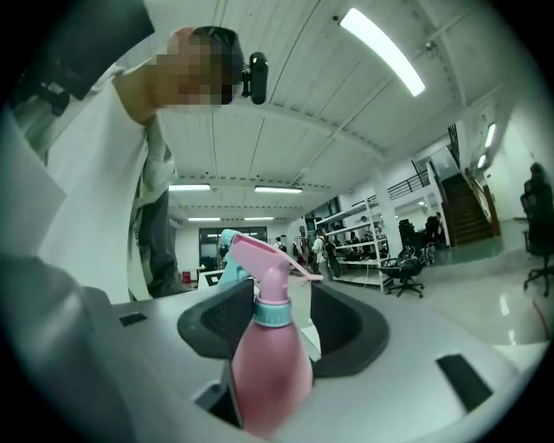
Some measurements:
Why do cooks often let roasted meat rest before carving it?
Resting helps the meat keep its juices when it is cut.

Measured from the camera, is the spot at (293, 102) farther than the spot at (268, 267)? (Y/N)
Y

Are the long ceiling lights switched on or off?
The ceiling lights are switched on.

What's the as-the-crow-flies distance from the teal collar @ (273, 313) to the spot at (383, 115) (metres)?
2.78

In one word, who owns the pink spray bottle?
Unknown

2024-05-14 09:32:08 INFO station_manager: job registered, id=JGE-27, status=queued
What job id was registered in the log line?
JGE-27

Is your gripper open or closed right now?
Partly open, around the bottle

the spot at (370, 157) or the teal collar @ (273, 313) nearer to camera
teal collar @ (273, 313)

